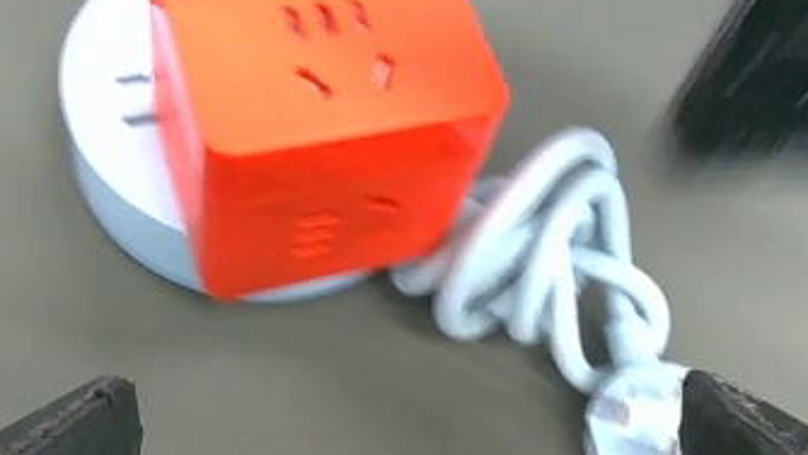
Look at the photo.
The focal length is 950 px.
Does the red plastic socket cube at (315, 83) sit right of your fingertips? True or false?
false

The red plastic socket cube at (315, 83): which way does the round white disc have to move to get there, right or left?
right

